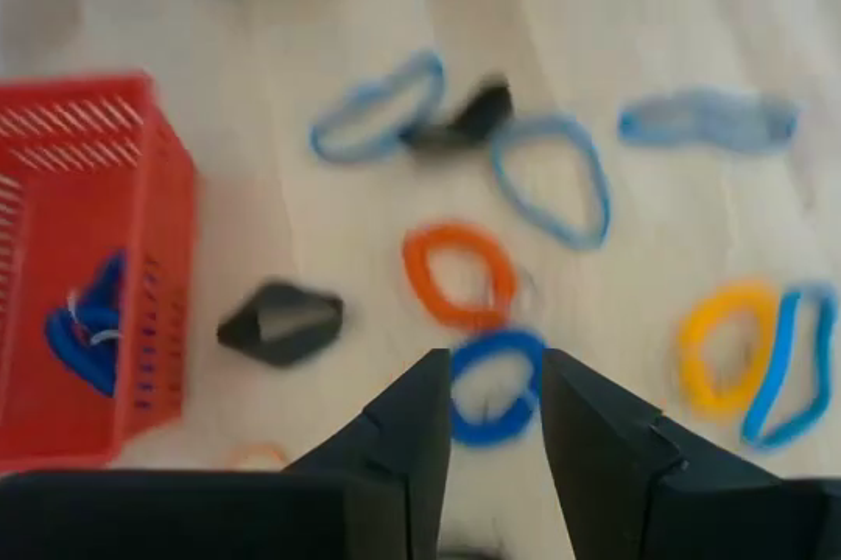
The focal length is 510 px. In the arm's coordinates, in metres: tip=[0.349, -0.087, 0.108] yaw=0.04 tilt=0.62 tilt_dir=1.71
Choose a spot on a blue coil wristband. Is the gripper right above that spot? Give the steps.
Blue coil wristband: at (782, 434)
Where the gripper would land: (490, 398)
Offset right in the image ≈ 0.120 m
Offset up in the image ≈ -0.015 m
Image right, in the arm's axes = (cos(yaw), sin(yaw)) = (cos(0.04), sin(0.04)) = (0.999, 0.040)
Image up, in the arm's axes = (-sin(yaw), cos(yaw)) = (-0.040, 0.999)
Move = offset right × image right + offset up × image up = 0.120 × (0.999, 0.040) + (-0.015) × (-0.040, 0.999) = (0.120, -0.010) m
New position = tip + move = (0.349, -0.087) + (0.120, -0.010) = (0.469, -0.097) m
Distance to move = √(0.120² + (-0.010)²) = 0.120 m
Lined up (within 0.02 m)? 0.120 ≥ 0.02, so no
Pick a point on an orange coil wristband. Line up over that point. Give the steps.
Orange coil wristband: at (447, 235)
Where the gripper would land: (490, 398)
Offset right in the image ≈ -0.018 m
Offset up in the image ≈ 0.074 m
Image right, in the arm's axes = (cos(yaw), sin(yaw)) = (cos(0.04), sin(0.04)) = (0.999, 0.040)
Image up, in the arm's axes = (-sin(yaw), cos(yaw)) = (-0.040, 0.999)
Move = offset right × image right + offset up × image up = -0.018 × (0.999, 0.040) + 0.074 × (-0.040, 0.999) = (-0.021, 0.073) m
New position = tip + move = (0.349, -0.087) + (-0.021, 0.073) = (0.328, -0.014) m
Distance to move = √((-0.021)² + 0.073²) = 0.076 m
Lined up before the move (within 0.02 m)? 0.076 ≥ 0.02, so no
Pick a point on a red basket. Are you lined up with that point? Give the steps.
Red basket: at (70, 173)
Where the gripper would land: (490, 398)
Offset right in the image ≈ -0.209 m
Offset up in the image ≈ 0.110 m
Image right, in the arm's axes = (cos(yaw), sin(yaw)) = (cos(0.04), sin(0.04)) = (0.999, 0.040)
Image up, in the arm's axes = (-sin(yaw), cos(yaw)) = (-0.040, 0.999)
Move = offset right × image right + offset up × image up = -0.209 × (0.999, 0.040) + 0.110 × (-0.040, 0.999) = (-0.213, 0.102) m
New position = tip + move = (0.349, -0.087) + (-0.213, 0.102) = (0.136, 0.015) m
Distance to move = √((-0.213)² + 0.102²) = 0.236 m
Lined up (within 0.02 m)? 0.236 ≥ 0.02, so no
